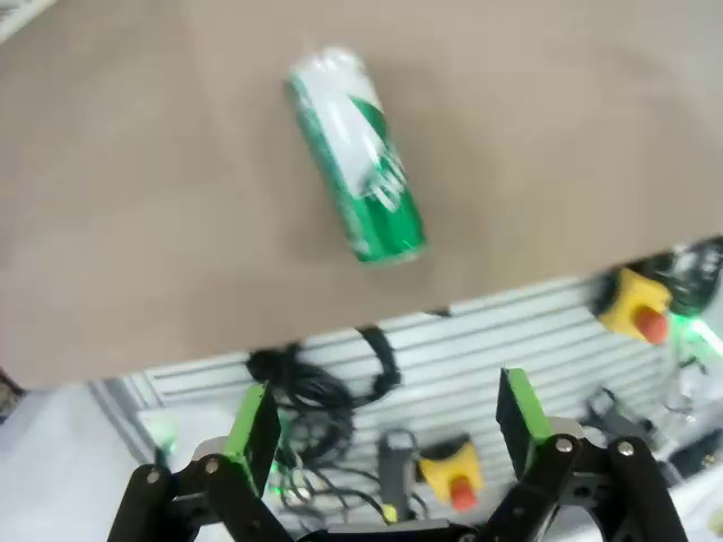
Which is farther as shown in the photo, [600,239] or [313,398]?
[313,398]

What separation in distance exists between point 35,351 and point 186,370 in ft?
0.712

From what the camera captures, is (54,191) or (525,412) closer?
(525,412)

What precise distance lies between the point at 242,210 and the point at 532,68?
0.242 meters

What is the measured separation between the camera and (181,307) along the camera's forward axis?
327 millimetres

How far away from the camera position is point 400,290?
32.5 centimetres

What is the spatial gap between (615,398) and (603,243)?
1.148 feet

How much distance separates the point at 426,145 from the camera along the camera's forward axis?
280mm

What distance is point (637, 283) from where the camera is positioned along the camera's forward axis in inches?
16.56

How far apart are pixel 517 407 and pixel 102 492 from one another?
1.785 metres

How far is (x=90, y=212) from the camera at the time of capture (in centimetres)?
28.9

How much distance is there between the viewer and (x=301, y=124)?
0.272 m

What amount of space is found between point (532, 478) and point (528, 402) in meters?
0.033

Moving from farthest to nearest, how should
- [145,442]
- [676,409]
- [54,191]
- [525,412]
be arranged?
[145,442], [676,409], [54,191], [525,412]

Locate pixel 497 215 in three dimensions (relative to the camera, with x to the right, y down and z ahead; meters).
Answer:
(0.104, -0.048, 0.301)

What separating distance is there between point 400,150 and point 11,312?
1.411 feet

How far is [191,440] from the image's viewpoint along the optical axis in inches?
20.07

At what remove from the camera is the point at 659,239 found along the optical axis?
1.018 ft

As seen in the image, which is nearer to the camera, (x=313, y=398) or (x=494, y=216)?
(x=494, y=216)

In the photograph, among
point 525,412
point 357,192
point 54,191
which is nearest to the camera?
point 525,412

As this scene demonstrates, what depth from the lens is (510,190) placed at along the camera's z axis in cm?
29.4

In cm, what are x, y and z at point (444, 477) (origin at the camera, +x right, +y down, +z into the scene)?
(11.7, 28.5, 53.0)

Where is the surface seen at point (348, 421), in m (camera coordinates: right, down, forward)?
(-0.019, 0.191, 0.519)
